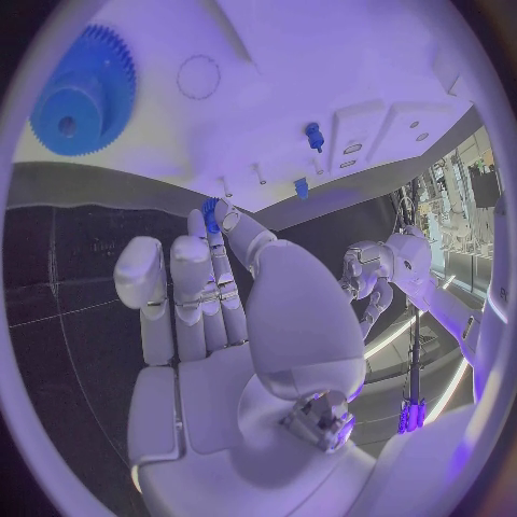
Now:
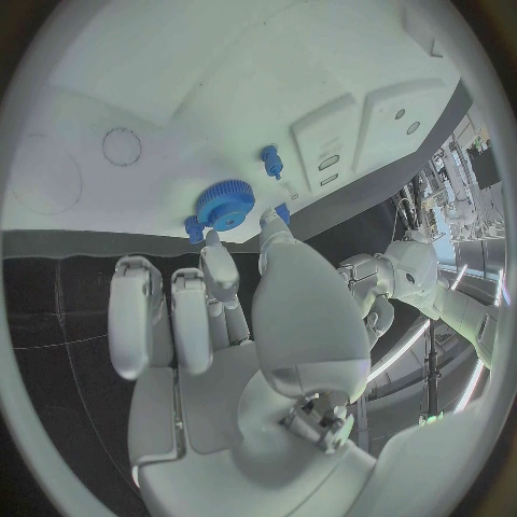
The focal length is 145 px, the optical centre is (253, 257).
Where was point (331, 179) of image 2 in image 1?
[349, 164]
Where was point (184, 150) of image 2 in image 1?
[251, 103]
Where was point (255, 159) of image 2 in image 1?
[301, 132]
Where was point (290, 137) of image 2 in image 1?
[331, 120]
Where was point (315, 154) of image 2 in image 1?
[345, 139]
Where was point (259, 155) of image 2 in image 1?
[304, 129]
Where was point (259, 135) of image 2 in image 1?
[310, 111]
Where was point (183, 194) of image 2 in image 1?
[229, 146]
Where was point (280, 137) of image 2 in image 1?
[324, 118]
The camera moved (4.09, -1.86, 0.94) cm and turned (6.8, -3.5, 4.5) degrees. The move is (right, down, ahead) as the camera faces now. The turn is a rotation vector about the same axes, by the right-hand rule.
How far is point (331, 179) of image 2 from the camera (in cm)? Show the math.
In image 1: (349, 164)
Lens distortion: too large to triangulate
Depth ≈ 16.0 cm
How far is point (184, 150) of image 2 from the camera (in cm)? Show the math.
In image 1: (251, 103)
Lens distortion: too large to triangulate
Depth ≈ 7.7 cm
